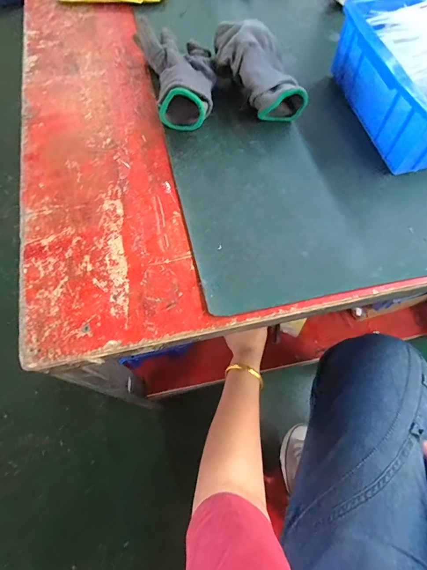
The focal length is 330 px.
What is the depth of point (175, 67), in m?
0.40
